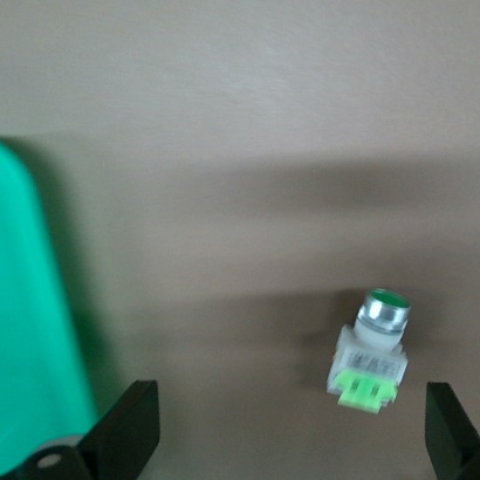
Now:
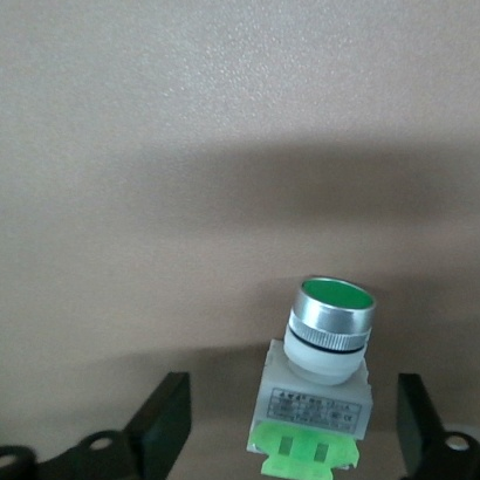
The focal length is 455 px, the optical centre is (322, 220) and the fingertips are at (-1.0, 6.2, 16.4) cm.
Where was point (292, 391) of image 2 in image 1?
[361, 354]
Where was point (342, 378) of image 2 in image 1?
[389, 348]
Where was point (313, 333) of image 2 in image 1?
[373, 322]
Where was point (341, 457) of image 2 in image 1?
[385, 394]
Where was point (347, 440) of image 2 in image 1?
[390, 385]
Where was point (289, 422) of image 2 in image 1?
[358, 372]
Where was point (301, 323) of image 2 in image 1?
[367, 316]
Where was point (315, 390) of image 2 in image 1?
[374, 354]
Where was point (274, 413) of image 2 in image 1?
[350, 367]
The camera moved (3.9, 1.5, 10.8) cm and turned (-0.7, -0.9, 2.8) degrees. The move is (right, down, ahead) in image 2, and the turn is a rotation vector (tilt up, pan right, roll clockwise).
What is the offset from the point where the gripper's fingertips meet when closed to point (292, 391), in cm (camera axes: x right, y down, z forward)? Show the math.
In image 1: (361, 354)
Lens distortion: small
Without the rotation = (361, 354) rotated by (0.7, 0.9, -2.8) degrees = (374, 346)
Parallax in x = 374 − 292 = 82 px
Pixels from centre = 374 − 322 = 52 px
Depth = (focal length × move right − pixels from centre × move ahead) ÷ parallax = (455 × 3.9 − 52 × 10.8) ÷ 82 = (1774.5 − 561.6) ÷ 82 = 1212.9 ÷ 82 = 14.8 cm
Right of the camera = (x − centre x) × depth ÷ focal length = (292 − 322) × 14.8 ÷ 455 = -1.0 cm
Down from the camera = (y − centre y) × depth ÷ focal length = (391 − 220) × 14.8 ÷ 455 = 5.6 cm
From the fingertips = (right, down, depth) − fingertips = (-1.0, 5.6, 14.8) − (-1.0, 6.2, 16.4) = (0.0, -0.6, -1.6) cm
Between the fingers? yes
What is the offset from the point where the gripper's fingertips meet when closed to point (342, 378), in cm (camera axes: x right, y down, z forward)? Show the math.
In image 1: (389, 348)
Lens distortion: small
Without the rotation = (389, 348) rotated by (0.7, 0.9, -2.8) degrees = (402, 339)
Parallax in x = 402 − 342 = 60 px
Pixels from centre = 402 − 322 = 80 px
Depth = (focal length × move right − pixels from centre × move ahead) ÷ parallax = (455 × 3.9 − 80 × 10.8) ÷ 60 = (1774.5 − 864) ÷ 60 = 910.5 ÷ 60 = 15.2 cm
Right of the camera = (x − centre x) × depth ÷ focal length = (342 − 322) × 15.2 ÷ 455 = 0.7 cm
Down from the camera = (y − centre y) × depth ÷ focal length = (378 − 220) × 15.2 ÷ 455 = 5.3 cm
From the fingertips = (right, down, depth) − fingertips = (0.7, 5.3, 15.2) − (-1.0, 6.2, 16.4) = (1.7, -0.9, -1.2) cm
Between the fingers? maybe
